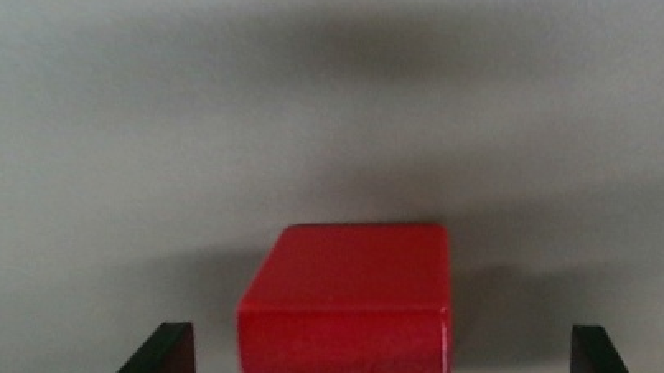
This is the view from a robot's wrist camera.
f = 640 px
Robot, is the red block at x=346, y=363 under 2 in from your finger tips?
yep

